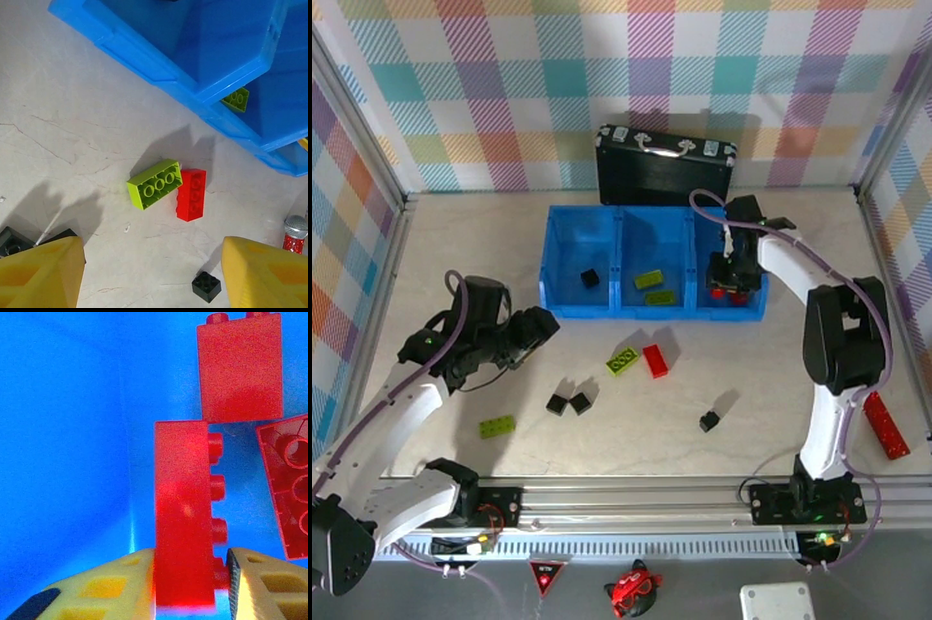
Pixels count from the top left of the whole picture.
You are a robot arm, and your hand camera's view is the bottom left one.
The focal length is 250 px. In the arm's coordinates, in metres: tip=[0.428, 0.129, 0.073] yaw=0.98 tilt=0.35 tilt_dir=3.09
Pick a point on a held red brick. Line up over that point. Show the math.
Held red brick: at (182, 504)
Spot straight below the gripper: (192, 561)
Error right in the picture ≈ -0.001 m
Error up in the picture ≈ 0.025 m
Picture right, in the arm's axes = (cos(yaw), sin(yaw)) = (cos(0.98), sin(0.98)) = (0.557, 0.830)
Picture up, in the arm's axes = (-sin(yaw), cos(yaw)) = (-0.830, 0.557)
Move = error right × picture right + error up × picture up = -0.001 × (0.557, 0.830) + 0.025 × (-0.830, 0.557) = (-0.021, 0.013) m
New position = tip + move = (0.428, 0.129) + (-0.021, 0.013) = (0.407, 0.142) m
Length of the move = √((-0.021)² + 0.013²) = 0.025 m
Already lined up (within 0.02 m)? 0.025 ≥ 0.02, so no
